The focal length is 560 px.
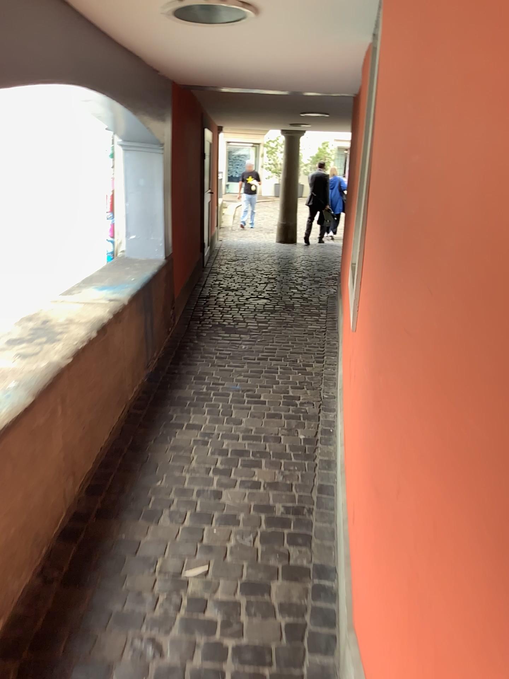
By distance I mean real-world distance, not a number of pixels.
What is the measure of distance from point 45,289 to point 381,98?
3.97 meters

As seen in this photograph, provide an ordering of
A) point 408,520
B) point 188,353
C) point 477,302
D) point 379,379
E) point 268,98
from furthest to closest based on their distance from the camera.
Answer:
1. point 268,98
2. point 188,353
3. point 379,379
4. point 408,520
5. point 477,302

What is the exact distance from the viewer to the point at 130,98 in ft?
10.4

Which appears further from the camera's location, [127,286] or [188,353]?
[188,353]

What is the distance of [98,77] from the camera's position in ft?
8.52

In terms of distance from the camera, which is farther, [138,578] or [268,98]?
[268,98]

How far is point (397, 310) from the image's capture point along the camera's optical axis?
1.13 meters

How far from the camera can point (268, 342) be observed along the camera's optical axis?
4.54m

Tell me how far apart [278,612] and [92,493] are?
982 mm

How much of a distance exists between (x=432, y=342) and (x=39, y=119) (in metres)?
4.37

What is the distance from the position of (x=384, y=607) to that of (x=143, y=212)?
370cm

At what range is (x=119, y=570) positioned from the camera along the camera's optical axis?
6.34 ft

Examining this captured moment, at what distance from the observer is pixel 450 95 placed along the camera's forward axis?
834mm

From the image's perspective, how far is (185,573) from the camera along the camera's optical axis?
6.33ft

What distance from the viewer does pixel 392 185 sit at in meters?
1.25

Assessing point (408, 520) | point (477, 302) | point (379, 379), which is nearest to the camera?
point (477, 302)

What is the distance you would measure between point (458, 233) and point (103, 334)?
2.15 meters

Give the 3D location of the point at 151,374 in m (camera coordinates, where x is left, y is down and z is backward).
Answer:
(0.69, 0.28, -3.79)

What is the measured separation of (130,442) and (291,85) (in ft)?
9.82

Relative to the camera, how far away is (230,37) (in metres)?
2.66

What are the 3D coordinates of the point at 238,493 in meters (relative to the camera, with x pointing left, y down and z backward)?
(0.06, 0.69, -2.42)

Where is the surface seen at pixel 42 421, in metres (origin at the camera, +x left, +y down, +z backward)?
(0.73, 0.31, -1.95)

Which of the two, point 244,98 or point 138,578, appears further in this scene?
point 244,98
